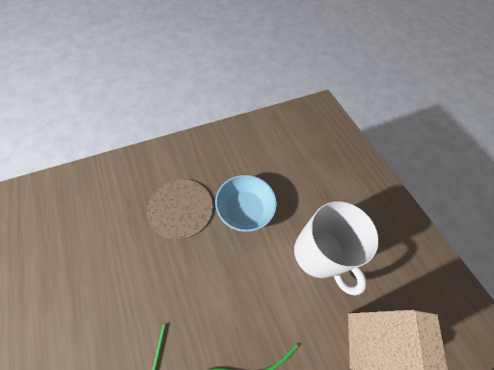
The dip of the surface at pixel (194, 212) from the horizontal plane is 0 deg.
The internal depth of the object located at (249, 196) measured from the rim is 25 millimetres.
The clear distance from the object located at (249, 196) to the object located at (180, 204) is 16 millimetres.
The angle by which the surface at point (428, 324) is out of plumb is 90 deg.
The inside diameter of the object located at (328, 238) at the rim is 80 millimetres.
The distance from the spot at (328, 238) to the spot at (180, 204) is 244 millimetres.
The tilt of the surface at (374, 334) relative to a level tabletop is 90 deg.
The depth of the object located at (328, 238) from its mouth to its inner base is 100 millimetres.
